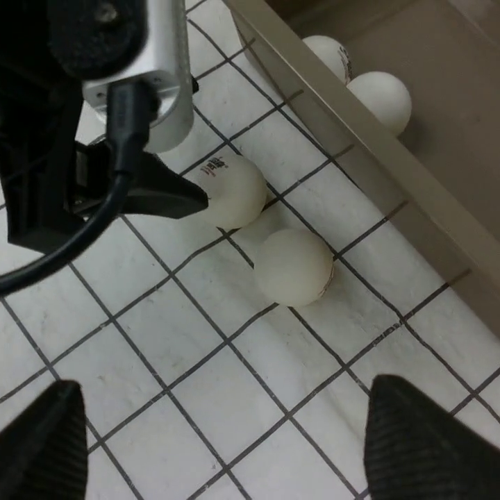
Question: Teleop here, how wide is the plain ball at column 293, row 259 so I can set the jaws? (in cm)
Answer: 3.8 cm

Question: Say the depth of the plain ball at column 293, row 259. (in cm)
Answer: 30.7 cm

